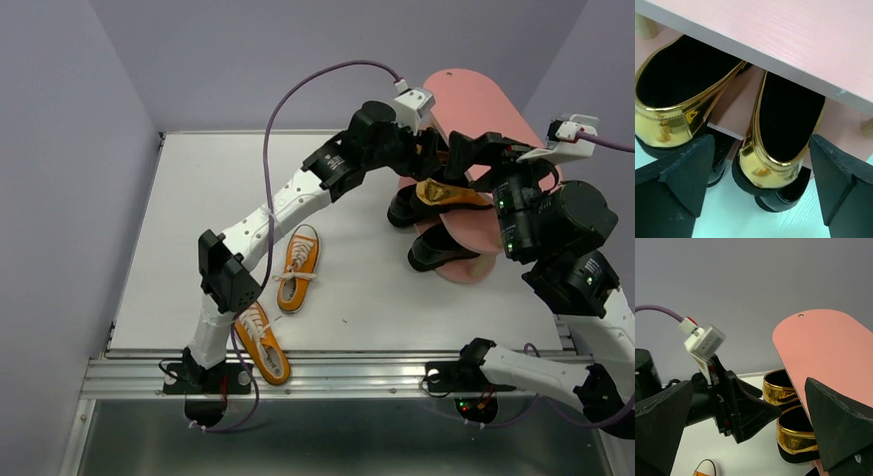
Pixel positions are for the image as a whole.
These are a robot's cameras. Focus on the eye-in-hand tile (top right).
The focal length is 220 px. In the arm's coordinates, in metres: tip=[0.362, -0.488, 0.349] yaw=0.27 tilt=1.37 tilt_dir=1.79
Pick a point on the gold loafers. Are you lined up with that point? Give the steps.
Gold loafers: pixel (767, 167)
Where the gripper would land if it went straight down: (740, 171)
Gap right in the picture ≈ 0.020 m
Gap up in the picture ≈ -0.002 m
Picture right, in the arm's axes = (cos(yaw), sin(yaw)) = (cos(0.27), sin(0.27)) = (0.964, 0.267)
Picture up, in the arm's axes = (-sin(yaw), cos(yaw)) = (-0.267, 0.964)
Move = gap right × picture right + gap up × picture up = 0.020 × (0.964, 0.267) + (-0.002) × (-0.267, 0.964) = (0.020, 0.003) m
Target = tip + move = (0.362, -0.488) + (0.020, 0.003) = (0.382, -0.485) m
Distance to move = √(0.020² + 0.003²) = 0.02022 m
Lined up (within 0.02 m)? 0.02022 ≥ 0.02, so no
